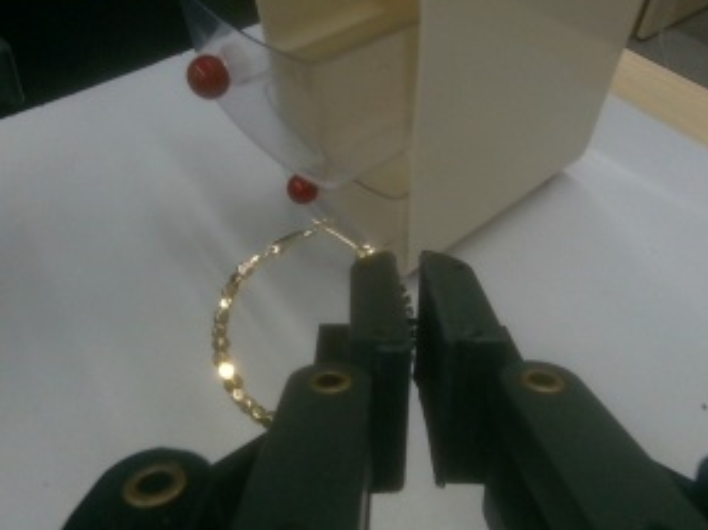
Prompt: depth from camera for the drawer located at (295,113)
1) 4.5 inches
2) 7.5 inches
Response: 2

Prompt: depth from camera for pixel (553,399)
1) 5.0 inches
2) 2.6 inches
3) 1.4 inches
4) 0.7 inches
Response: 2

Prompt: depth from camera for the earring located at (242,319)
1) 12.0 inches
2) 41.8 inches
3) 6.4 inches
4) 22.4 inches
Response: 1

